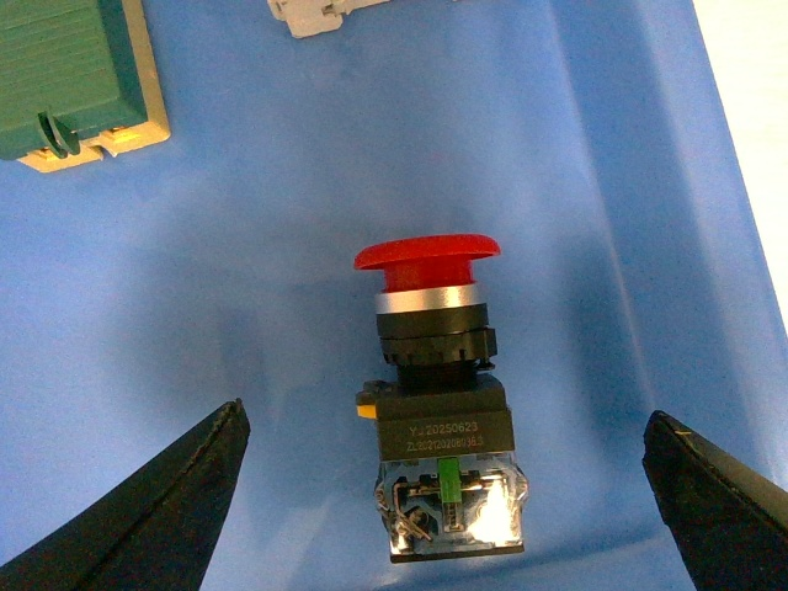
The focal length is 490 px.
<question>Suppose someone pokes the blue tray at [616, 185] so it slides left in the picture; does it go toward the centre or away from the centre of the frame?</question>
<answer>Toward the centre</answer>
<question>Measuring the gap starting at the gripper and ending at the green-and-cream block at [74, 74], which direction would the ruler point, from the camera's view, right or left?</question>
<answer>Left</answer>
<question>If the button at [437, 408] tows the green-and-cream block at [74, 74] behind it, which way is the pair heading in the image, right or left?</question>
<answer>Right</answer>
